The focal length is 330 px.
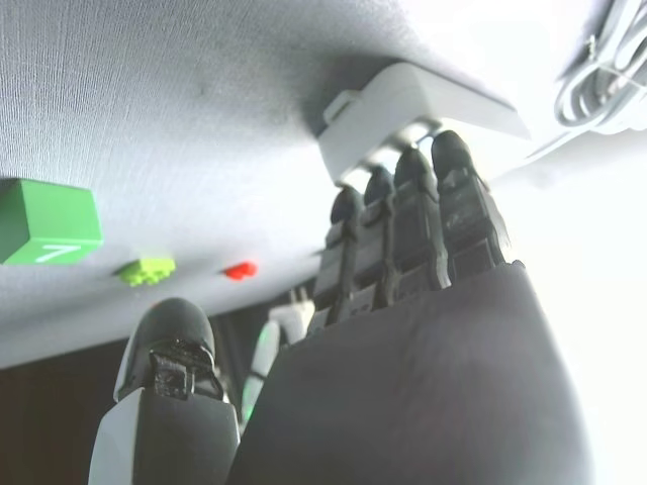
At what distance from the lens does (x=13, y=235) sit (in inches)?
4.80

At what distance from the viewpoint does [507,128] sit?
0.731 ft

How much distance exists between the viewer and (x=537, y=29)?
0.176 metres

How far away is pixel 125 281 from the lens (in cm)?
26.1

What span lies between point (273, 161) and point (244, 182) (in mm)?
25

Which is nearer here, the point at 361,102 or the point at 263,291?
the point at 361,102

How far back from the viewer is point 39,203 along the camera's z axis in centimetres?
12.7

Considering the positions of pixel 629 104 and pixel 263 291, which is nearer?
pixel 629 104

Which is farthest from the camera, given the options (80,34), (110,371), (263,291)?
(263,291)

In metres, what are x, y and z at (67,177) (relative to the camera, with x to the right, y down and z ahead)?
(-0.115, -0.031, 0.135)

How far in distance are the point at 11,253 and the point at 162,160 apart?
6.8cm

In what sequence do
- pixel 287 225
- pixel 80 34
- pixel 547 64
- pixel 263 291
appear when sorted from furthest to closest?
pixel 263 291 > pixel 287 225 > pixel 547 64 > pixel 80 34

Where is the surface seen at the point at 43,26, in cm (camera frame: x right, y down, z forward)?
(-7.6, -5.8, 8.1)

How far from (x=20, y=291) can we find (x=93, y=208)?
14.5 centimetres

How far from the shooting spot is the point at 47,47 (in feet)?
0.281

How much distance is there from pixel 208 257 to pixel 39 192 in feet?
0.635

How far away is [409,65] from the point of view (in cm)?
15.8

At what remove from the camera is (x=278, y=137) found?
17.5 cm

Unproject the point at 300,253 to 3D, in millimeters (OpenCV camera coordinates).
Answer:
(-61, 2, 477)

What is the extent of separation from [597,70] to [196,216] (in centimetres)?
30.1

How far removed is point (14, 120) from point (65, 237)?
0.047 metres

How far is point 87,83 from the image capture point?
10.1cm

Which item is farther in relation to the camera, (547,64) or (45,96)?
(547,64)
